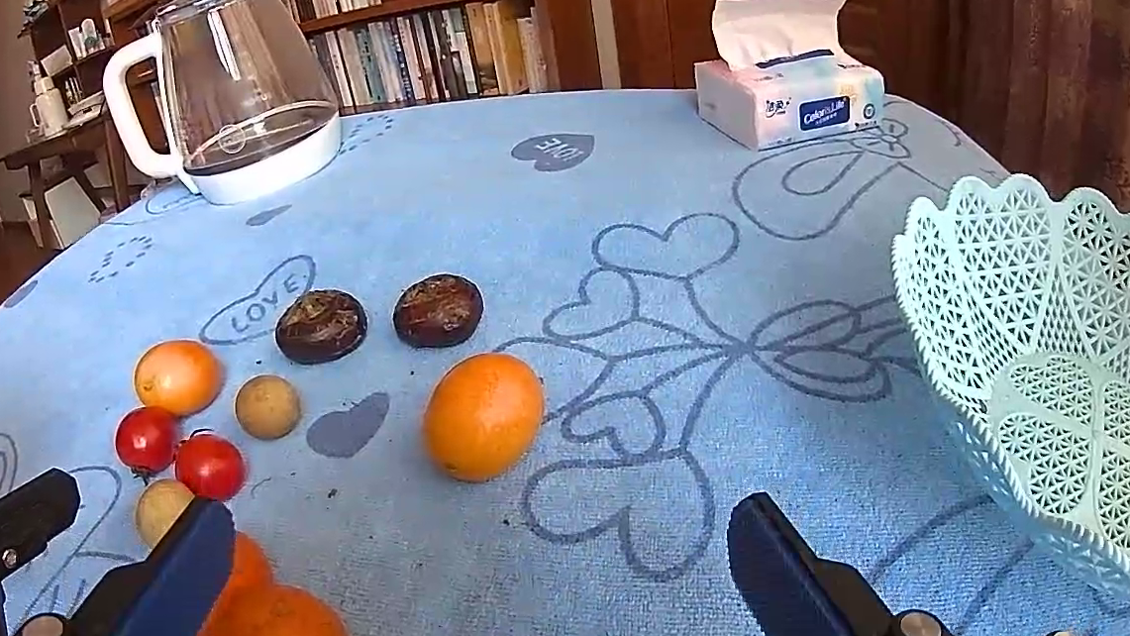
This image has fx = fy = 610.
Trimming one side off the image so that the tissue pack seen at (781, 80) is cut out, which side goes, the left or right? right
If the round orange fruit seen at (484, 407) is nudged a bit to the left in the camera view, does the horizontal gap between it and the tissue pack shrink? no
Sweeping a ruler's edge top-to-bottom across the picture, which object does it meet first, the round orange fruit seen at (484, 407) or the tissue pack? the tissue pack
